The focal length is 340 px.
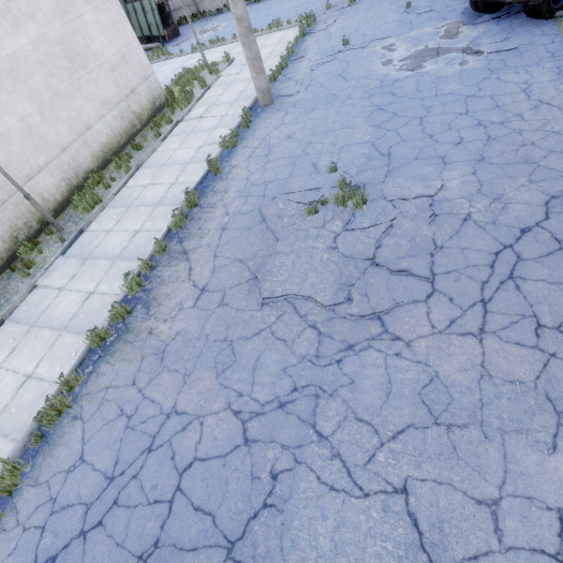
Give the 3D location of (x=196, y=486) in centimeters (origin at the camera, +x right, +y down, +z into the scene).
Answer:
(-110, 263, 455)

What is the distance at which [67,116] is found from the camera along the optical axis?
10.5 m

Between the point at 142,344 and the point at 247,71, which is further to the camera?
the point at 247,71

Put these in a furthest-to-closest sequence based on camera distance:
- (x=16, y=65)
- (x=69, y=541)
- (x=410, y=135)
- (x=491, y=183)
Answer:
(x=16, y=65) → (x=410, y=135) → (x=491, y=183) → (x=69, y=541)

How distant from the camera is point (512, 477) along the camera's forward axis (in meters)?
3.79

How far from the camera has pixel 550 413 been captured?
405cm

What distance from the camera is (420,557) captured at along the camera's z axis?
142 inches

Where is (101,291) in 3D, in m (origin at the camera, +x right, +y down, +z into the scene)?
(-4.06, 0.20, 7.61)

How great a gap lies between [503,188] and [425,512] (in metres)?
5.48

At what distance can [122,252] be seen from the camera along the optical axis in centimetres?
834

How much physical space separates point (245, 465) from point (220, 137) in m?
8.77

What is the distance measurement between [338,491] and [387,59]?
1260 centimetres

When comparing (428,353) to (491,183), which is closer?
(428,353)

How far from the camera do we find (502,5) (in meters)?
11.3

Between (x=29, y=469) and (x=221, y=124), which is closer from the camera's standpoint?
(x=29, y=469)

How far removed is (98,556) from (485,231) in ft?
23.8

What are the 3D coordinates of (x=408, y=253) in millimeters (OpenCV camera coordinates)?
(2174, -498, 5979)

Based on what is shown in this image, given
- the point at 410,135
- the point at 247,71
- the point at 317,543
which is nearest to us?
the point at 317,543

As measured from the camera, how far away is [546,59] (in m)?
8.66

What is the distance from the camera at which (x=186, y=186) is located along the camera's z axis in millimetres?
9581

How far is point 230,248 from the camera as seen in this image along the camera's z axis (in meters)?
7.35

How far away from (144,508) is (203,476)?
84cm

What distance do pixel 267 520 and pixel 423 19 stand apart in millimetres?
16344
